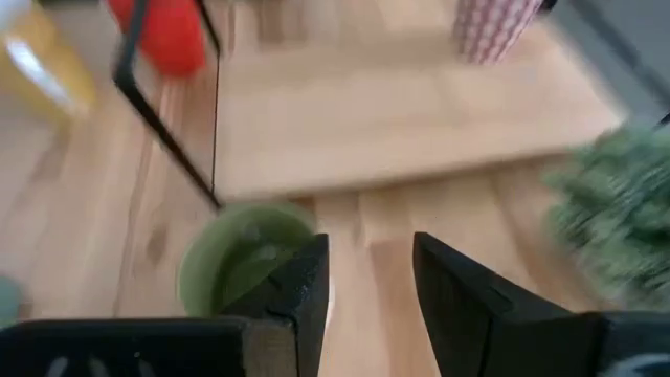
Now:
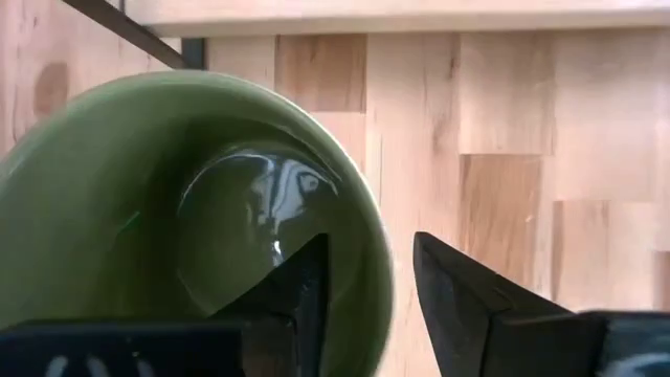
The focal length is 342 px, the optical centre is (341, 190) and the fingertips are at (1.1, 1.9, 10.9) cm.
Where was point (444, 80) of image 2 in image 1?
[354, 213]
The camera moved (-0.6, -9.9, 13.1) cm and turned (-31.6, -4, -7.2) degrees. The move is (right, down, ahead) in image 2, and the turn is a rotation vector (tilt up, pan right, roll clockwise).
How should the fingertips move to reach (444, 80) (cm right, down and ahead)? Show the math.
Same point in image 1: (354, 213)
Lens distortion: small
With the camera's turn undone = (354, 213) rotated by (31.6, 4, 7.2) degrees = (392, 14)
Shift in y = 14 - 80 = -66 px
Pixels from centre = 14 - 190 = -176 px
Depth = (focal length · move down - pixels from centre · move ahead) / shift = (342 · (-9.9) - (-176) · 13.1) / (-66) = (-3385.8 - (-2305.6)) / (-66) = -1080.2 / (-66) = 16.4 cm
Right of the camera = (x - centre x) · depth / focal length = (444 - 341) · 16.4 / 342 = 4.9 cm
Down from the camera = (y - centre y) · depth / focal length = (80 - 190) · 16.4 / 342 = -5.3 cm
From the fingertips = (right, down, depth) - fingertips = (4.9, -5.3, 16.4) - (1.1, 1.9, 10.9) = (3.8, -7.2, 5.5) cm
Would closing now pinch that exact spot? no
